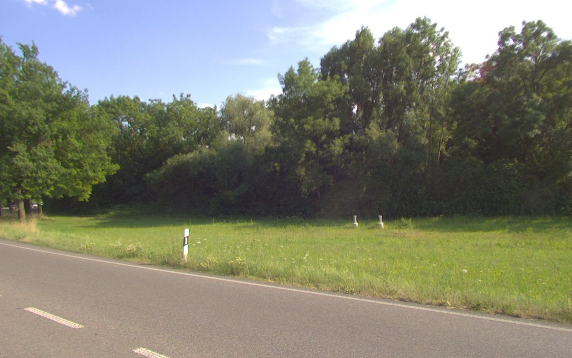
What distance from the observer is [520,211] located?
107 ft

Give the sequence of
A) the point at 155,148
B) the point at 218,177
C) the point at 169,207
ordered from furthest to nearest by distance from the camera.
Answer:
the point at 155,148, the point at 169,207, the point at 218,177

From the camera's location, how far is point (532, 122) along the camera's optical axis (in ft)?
101

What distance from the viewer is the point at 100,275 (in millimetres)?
9870

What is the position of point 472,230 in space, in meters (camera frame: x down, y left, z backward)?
(3.10, -11.46, -25.99)

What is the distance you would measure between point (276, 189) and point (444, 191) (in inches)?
676

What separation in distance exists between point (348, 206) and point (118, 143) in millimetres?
42335

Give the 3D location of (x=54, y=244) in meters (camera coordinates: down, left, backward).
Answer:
(2.75, 9.99, -18.01)

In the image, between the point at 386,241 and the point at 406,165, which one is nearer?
the point at 386,241

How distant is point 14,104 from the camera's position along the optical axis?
32181 mm

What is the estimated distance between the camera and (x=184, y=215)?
52.5m

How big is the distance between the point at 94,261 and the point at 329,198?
98.2 feet

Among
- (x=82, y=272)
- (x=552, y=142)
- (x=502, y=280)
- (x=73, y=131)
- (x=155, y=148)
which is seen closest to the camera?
(x=502, y=280)

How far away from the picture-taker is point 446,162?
4350 centimetres

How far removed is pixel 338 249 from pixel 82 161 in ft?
95.7

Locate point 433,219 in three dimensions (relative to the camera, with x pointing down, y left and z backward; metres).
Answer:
(2.96, -11.15, -31.96)

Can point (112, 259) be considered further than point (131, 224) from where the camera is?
No

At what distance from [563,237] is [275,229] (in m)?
18.4

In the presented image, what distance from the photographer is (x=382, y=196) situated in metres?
38.6

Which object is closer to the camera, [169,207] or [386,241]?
[386,241]

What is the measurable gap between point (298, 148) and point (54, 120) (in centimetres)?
2277

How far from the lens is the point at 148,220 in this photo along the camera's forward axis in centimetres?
4938

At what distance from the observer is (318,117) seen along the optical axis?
4030 cm
